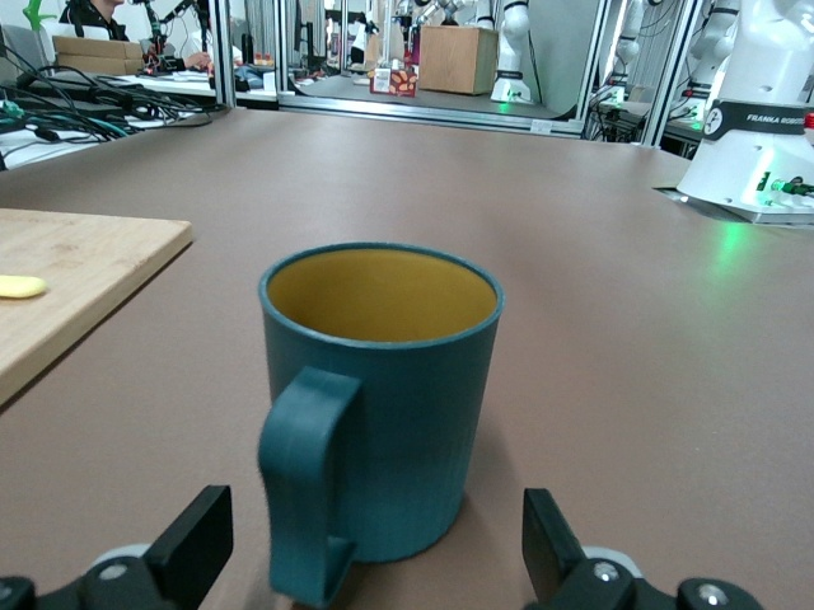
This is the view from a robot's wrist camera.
Operator: Where in 3D space is the handle, relative to the camera? Use the camera axes x right, y down, z forward and give the answer in m.
Robot: (-0.027, 0.068, 0.133)
Operator: Determine the 3D coordinates of the cup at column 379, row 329 in the camera frame, defined as x right, y down, z forward, and express them in m.
Robot: (-0.013, 0.008, 0.204)
